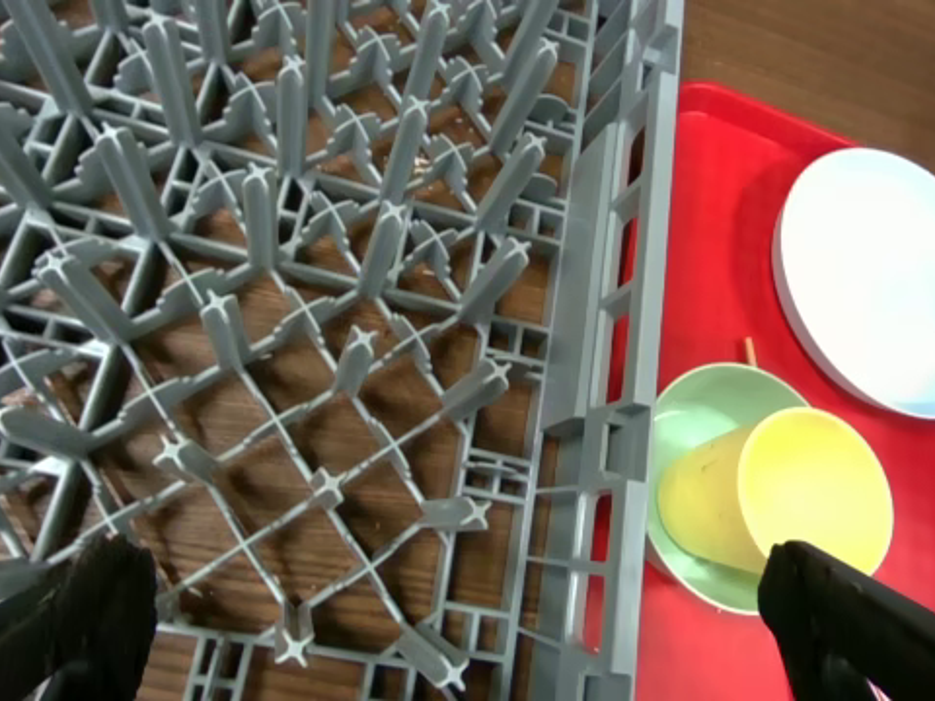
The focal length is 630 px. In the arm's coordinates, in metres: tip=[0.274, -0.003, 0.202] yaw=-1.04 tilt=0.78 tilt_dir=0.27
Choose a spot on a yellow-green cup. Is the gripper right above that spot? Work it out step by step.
Yellow-green cup: at (780, 483)
Where the gripper would land: (349, 551)
Error right in the picture ~ 0.172 m
Error up in the picture ~ 0.029 m
Picture right, in the arm's axes = (cos(yaw), sin(yaw)) = (cos(-1.04), sin(-1.04)) = (0.506, -0.862)
Picture up, in the arm's axes = (-sin(yaw), cos(yaw)) = (0.862, 0.506)
Move = error right * picture right + error up * picture up = 0.172 * (0.506, -0.862) + 0.029 * (0.862, 0.506) = (0.112, -0.134) m
New position = tip + move = (0.274, -0.003) + (0.112, -0.134) = (0.386, -0.137) m
Length of the move = sqrt(0.112**2 + (-0.134)**2) = 0.175 m
Lined up (within 0.02 m)? 0.175 >= 0.02, so no
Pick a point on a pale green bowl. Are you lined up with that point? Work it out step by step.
Pale green bowl: at (719, 400)
Where the gripper would land: (349, 551)
Error right in the picture ~ 0.192 m
Error up in the picture ~ 0.079 m
Picture right, in the arm's axes = (cos(yaw), sin(yaw)) = (cos(-1.04), sin(-1.04)) = (0.506, -0.862)
Picture up, in the arm's axes = (-sin(yaw), cos(yaw)) = (0.862, 0.506)
Move = error right * picture right + error up * picture up = 0.192 * (0.506, -0.862) + 0.079 * (0.862, 0.506) = (0.165, -0.126) m
New position = tip + move = (0.274, -0.003) + (0.165, -0.126) = (0.439, -0.129) m
Length of the move = sqrt(0.165**2 + (-0.126)**2) = 0.208 m
Lined up (within 0.02 m)? 0.208 >= 0.02, so no
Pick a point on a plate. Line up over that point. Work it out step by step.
Plate: at (887, 269)
Where the gripper would land: (349, 551)
Error right in the picture ~ 0.349 m
Error up in the picture ~ 0.181 m
Picture right, in the arm's axes = (cos(yaw), sin(yaw)) = (cos(-1.04), sin(-1.04)) = (0.506, -0.862)
Picture up, in the arm's axes = (-sin(yaw), cos(yaw)) = (0.862, 0.506)
Move = error right * picture right + error up * picture up = 0.349 * (0.506, -0.862) + 0.181 * (0.862, 0.506) = (0.333, -0.209) m
New position = tip + move = (0.274, -0.003) + (0.333, -0.209) = (0.607, -0.212) m
Length of the move = sqrt(0.333**2 + (-0.209)**2) = 0.393 m
Lined up already (within 0.02 m)? 0.393 >= 0.02, so no
